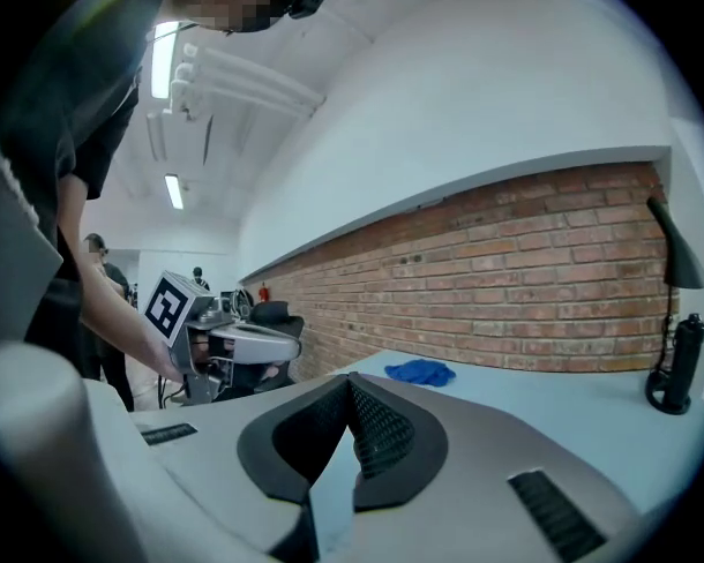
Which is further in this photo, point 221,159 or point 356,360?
point 221,159

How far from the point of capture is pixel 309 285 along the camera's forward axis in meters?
1.381

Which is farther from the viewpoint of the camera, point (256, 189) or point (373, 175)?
point (256, 189)

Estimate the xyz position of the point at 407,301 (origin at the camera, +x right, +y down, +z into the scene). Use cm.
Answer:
(25.2, 9.1, 76.2)

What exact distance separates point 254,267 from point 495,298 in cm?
240.5

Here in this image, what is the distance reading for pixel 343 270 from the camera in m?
1.085

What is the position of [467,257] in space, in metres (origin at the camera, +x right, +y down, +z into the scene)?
(0.431, -0.089, 0.578)

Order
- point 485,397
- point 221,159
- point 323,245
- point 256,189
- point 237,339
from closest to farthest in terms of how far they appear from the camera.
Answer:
point 237,339 → point 485,397 → point 323,245 → point 221,159 → point 256,189

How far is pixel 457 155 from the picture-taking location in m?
0.463

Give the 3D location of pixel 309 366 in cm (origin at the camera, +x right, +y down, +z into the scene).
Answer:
(-36.6, 73.7, 140.5)

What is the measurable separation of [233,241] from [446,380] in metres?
3.600

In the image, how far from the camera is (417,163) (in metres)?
0.574

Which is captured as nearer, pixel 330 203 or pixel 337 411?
pixel 337 411

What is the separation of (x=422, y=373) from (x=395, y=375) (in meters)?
0.091

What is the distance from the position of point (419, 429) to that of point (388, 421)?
20mm

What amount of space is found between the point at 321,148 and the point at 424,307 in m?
1.206

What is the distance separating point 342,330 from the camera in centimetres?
108.8

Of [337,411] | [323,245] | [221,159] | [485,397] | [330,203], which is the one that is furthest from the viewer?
[221,159]

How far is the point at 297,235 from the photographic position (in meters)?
1.231

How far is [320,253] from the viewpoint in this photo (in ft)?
4.160

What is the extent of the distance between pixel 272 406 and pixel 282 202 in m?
1.718

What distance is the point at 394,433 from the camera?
0.207 feet

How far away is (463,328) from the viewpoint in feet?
1.914
